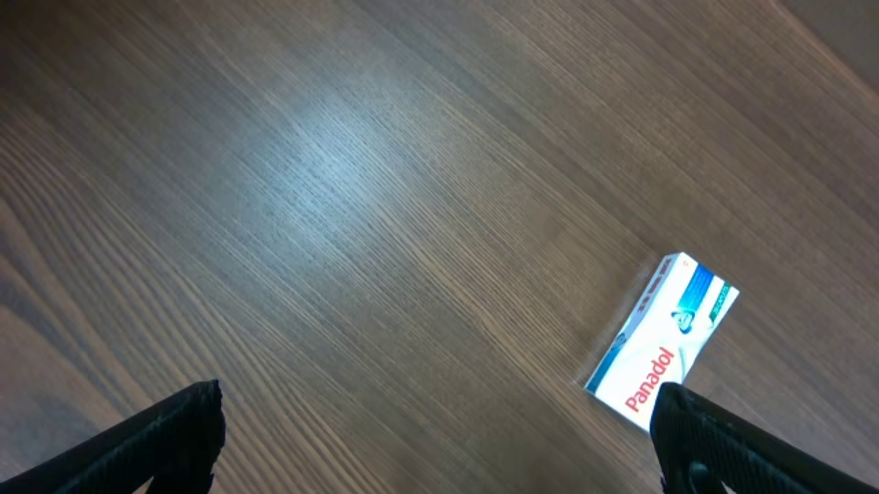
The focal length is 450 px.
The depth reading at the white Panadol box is 0.309 meters.
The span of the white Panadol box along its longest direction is 0.118 meters.
